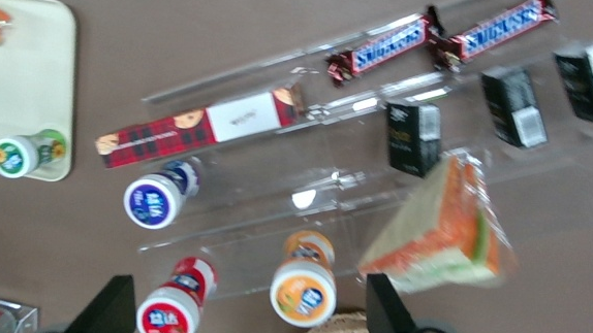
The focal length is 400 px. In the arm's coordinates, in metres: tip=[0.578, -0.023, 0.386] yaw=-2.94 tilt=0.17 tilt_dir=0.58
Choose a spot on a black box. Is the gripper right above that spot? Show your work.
Black box: at (507, 85)
Where the gripper would land: (319, 125)
Gap right in the image ≈ 0.180 m
Gap up in the image ≈ 0.059 m
Image right, in the arm's axes = (cos(yaw), sin(yaw)) = (cos(-2.94), sin(-2.94)) = (-0.980, -0.200)
Image up, in the arm's axes = (-sin(yaw), cos(yaw)) = (0.200, -0.980)
Move = gap right × image right + gap up × image up = 0.180 × (-0.980, -0.200) + 0.059 × (0.200, -0.980) = (-0.165, -0.094) m
New position = tip + move = (0.578, -0.023) + (-0.165, -0.094) = (0.413, -0.117) m
Distance to move = √((-0.165)² + (-0.094)²) = 0.190 m
Lined up (within 0.02 m)? 0.190 ≥ 0.02, so no
